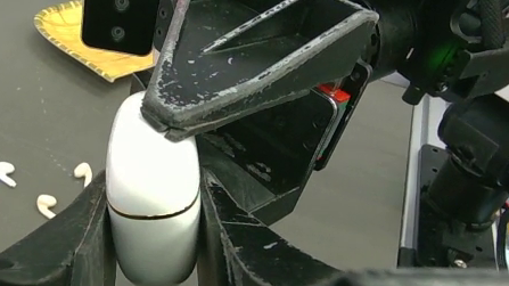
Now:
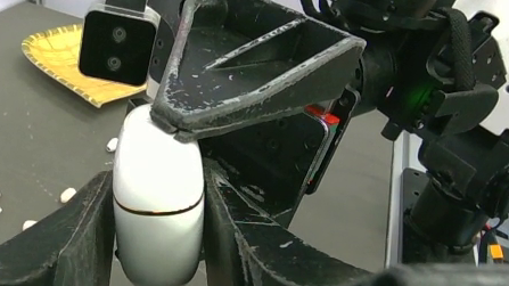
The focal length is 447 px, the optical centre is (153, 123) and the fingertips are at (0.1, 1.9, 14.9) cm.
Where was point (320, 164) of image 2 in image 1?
[329, 142]
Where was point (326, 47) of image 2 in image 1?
[334, 24]
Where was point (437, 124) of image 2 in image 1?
[463, 87]
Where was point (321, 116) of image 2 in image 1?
[330, 93]
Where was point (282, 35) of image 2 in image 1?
[288, 9]
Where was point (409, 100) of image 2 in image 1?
[431, 62]
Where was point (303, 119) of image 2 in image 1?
[310, 97]
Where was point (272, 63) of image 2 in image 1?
[277, 39]
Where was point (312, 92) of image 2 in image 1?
[317, 75]
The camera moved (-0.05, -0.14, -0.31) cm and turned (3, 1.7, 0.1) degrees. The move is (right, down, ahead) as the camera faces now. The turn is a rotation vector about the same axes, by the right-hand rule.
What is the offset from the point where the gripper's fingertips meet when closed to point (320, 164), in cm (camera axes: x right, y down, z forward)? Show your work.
Match in image 1: (329, 142)
Lens distortion: small
Corrected for the turn = (329, 142) rotated by (-3, -1.7, -0.1) degrees = (314, 165)
Parallax in x = 314 - 320 = -6 px, too small to triangulate
Estimated depth: about 18.0 cm
Right of the camera = (x - centre x) * depth / focal length = (320 - 153) * 18.0 / 447 = 6.7 cm
Down from the camera = (y - centre y) * depth / focal length = (164 - 123) * 18.0 / 447 = 1.7 cm
From the fingertips = (right, down, depth) - fingertips = (6.7, 1.7, 18.0) - (0.1, 1.9, 14.9) = (6.6, -0.2, 3.1) cm
Is that point where the fingertips would close? no
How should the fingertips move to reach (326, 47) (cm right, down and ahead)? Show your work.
Match in image 1: (334, 24)
Lens distortion: small
Corrected for the turn = (334, 24) rotated by (-3, -1.7, -0.1) degrees = (317, 49)
Parallax in x = 317 - 326 = -9 px, too small to triangulate
Estimated depth: about 15.4 cm
Right of the camera = (x - centre x) * depth / focal length = (326 - 153) * 15.4 / 447 = 6.0 cm
Down from the camera = (y - centre y) * depth / focal length = (47 - 123) * 15.4 / 447 = -2.6 cm
From the fingertips = (right, down, depth) - fingertips = (6.0, -2.6, 15.4) - (0.1, 1.9, 14.9) = (5.9, -4.5, 0.5) cm
Is that point where the fingertips would close? no
